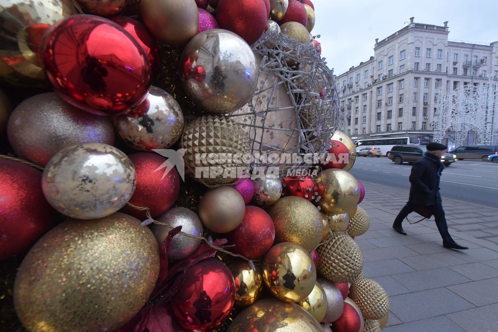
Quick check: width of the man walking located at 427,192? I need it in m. 0.46 meters
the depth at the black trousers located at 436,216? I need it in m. 4.63 meters
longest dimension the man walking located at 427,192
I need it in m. 1.70 meters
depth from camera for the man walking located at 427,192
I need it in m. 4.69 meters
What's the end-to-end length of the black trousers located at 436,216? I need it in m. 0.95 meters
